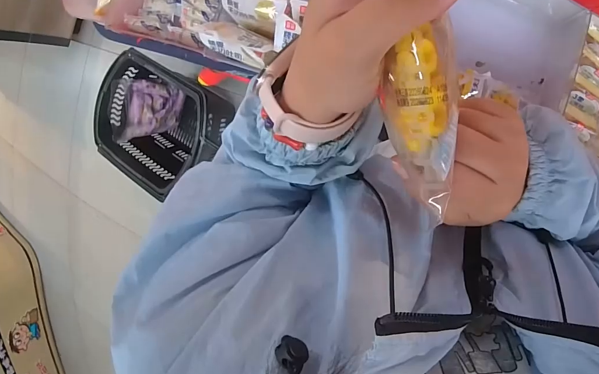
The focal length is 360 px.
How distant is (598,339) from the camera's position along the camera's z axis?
115mm

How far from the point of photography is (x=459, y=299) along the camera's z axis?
18.4 cm

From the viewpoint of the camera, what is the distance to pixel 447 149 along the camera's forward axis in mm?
149

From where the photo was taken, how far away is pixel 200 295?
17.9 cm

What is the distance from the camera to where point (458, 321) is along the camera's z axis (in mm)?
160

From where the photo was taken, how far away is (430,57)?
0.135 m

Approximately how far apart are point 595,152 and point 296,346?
0.624 m

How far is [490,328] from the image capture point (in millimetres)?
182

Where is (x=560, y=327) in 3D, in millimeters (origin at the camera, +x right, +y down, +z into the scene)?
(116, 70, 125)

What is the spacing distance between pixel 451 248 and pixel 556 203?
8.5 centimetres

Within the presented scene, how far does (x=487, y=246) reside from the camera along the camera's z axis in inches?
8.76

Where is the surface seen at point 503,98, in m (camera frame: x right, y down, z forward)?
(0.342, -0.154, 0.530)

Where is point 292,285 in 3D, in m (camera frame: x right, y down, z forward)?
(-0.005, 0.051, 0.186)

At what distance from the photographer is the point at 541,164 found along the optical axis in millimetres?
204
